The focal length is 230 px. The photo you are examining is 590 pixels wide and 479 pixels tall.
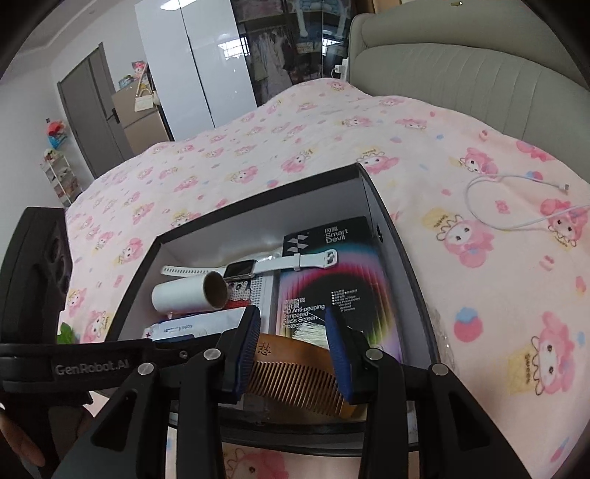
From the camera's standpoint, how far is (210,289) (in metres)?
0.23

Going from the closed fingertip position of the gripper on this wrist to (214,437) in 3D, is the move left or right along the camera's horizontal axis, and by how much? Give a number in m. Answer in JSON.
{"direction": "left", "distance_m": 0.021}

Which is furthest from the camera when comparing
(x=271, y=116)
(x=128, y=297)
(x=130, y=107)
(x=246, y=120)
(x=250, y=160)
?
(x=130, y=107)

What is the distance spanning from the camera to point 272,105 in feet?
2.85

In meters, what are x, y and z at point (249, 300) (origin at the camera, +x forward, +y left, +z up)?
(0.230, 0.045, -0.051)

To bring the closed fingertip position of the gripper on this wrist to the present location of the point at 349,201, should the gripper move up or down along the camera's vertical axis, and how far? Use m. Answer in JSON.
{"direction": "up", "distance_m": 0.092}

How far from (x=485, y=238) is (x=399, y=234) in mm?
111

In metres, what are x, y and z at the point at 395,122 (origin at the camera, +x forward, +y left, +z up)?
(0.442, -0.248, 0.311)

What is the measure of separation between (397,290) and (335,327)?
0.311 feet

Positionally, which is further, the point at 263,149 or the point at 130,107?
the point at 130,107

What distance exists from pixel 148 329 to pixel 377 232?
285 mm

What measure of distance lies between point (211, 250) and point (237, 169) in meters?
0.37

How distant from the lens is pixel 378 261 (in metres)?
0.20

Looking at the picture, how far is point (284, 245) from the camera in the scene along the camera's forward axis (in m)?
0.27

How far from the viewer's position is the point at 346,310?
0.593 feet

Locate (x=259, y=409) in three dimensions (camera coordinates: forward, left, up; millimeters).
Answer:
(144, 26, -123)

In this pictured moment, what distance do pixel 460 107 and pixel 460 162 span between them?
0.22 meters

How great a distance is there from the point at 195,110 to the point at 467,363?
6.711 ft

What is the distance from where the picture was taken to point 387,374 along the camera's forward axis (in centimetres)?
6.2

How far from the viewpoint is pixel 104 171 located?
6.544ft

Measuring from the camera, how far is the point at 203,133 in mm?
946

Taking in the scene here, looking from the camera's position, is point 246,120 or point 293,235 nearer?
point 293,235

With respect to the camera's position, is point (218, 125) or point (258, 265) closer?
point (258, 265)

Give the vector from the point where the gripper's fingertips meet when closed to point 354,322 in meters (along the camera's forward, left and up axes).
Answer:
(0.041, -0.048, -0.020)

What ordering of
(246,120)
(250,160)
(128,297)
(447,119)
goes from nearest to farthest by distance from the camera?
(128,297) → (447,119) → (250,160) → (246,120)

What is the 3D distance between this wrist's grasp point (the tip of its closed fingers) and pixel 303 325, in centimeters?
6.2

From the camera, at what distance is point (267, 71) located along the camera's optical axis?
1342 millimetres
